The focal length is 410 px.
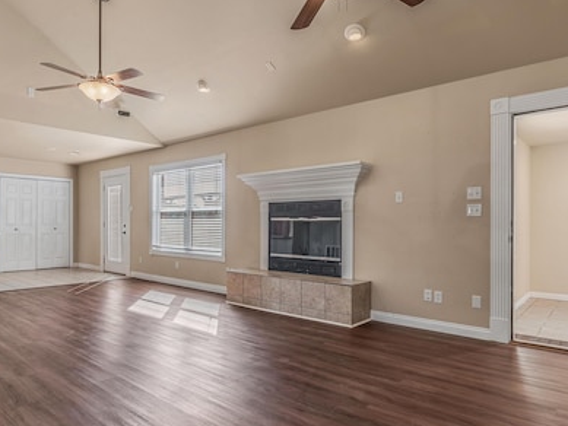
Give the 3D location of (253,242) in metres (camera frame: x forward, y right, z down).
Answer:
(6.13, -0.49, 0.46)

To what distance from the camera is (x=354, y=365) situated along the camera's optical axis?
3331 mm

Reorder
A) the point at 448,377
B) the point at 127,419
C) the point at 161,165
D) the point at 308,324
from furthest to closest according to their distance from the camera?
the point at 161,165
the point at 308,324
the point at 448,377
the point at 127,419

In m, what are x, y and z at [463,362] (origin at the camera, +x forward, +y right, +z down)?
(3.55, 1.43, 1.23)

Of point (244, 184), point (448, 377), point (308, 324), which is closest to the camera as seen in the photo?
point (448, 377)

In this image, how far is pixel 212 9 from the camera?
426 cm

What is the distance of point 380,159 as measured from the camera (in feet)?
16.4

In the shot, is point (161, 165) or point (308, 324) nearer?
point (308, 324)

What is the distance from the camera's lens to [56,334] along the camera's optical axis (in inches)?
148

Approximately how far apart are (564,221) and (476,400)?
5.23 meters

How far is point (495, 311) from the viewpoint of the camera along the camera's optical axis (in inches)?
166

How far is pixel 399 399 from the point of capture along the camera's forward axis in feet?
8.96

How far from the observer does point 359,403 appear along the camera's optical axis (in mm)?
2622

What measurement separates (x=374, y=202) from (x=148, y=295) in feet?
11.8

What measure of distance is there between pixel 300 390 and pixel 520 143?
5443mm

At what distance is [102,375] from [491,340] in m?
3.58

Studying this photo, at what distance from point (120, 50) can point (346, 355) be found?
456 centimetres

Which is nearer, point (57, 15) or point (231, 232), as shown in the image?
point (57, 15)

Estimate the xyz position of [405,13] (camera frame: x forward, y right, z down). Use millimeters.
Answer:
(3895, 1012, -1723)

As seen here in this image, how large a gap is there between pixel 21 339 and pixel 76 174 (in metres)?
6.75

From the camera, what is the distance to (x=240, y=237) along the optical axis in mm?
6305

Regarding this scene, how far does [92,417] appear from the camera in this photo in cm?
218

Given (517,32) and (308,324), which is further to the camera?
(308,324)
